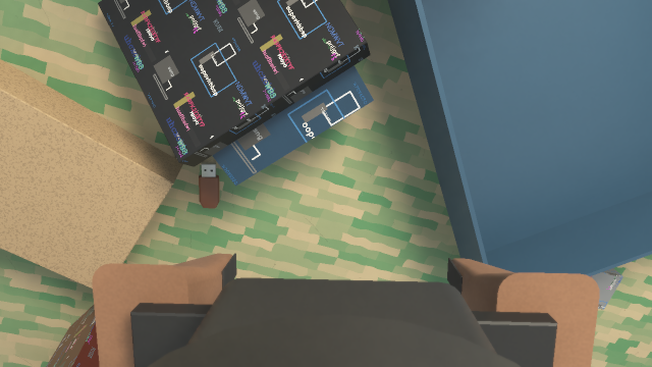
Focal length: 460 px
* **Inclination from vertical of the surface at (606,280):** 90 degrees
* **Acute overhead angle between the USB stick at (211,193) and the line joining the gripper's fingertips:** 86 degrees
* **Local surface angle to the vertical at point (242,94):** 56 degrees
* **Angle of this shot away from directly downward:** 24 degrees
